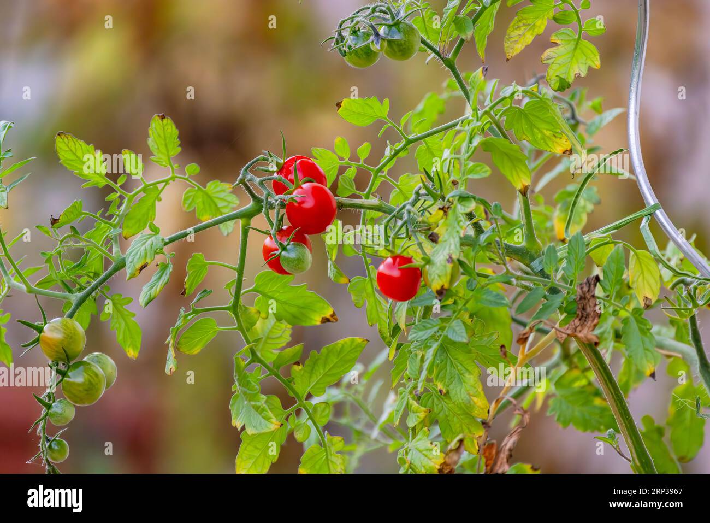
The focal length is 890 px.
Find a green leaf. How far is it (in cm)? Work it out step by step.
Pixel: (290, 300)
Endpoints: (254, 284), (336, 321)
Size in the image = sqrt((336 - 254)**2 + (321 - 284)**2) = 90 px
Actual size ~ 4.8 cm
Distance = focal length * actual size / size in the image = 890 * 4.8 / 90 = 47.5 cm
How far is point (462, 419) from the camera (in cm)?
46.2
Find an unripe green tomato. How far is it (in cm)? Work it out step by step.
Pixel: (63, 340)
Endpoints: (42, 350), (83, 329)
Size in the image = sqrt((83 - 42)**2 + (350 - 329)**2) = 46 px
Actual size ~ 2.2 cm
Distance = focal length * actual size / size in the image = 890 * 2.2 / 46 = 42.6 cm
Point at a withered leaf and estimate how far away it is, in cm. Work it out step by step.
Pixel: (506, 447)
Endpoints: (489, 473), (527, 411)
Size in the image = sqrt((527 - 489)**2 + (473 - 411)**2) = 73 px
Actual size ~ 4.3 cm
Distance = focal length * actual size / size in the image = 890 * 4.3 / 73 = 52.4 cm
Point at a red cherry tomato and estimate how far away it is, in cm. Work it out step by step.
Pixel: (302, 172)
Endpoints: (271, 182), (321, 168)
Size in the image = sqrt((321 - 271)**2 + (182 - 168)**2) = 52 px
Actual size ~ 2.7 cm
Distance = focal length * actual size / size in the image = 890 * 2.7 / 52 = 46.2 cm
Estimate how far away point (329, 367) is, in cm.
48.8
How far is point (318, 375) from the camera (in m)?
0.487
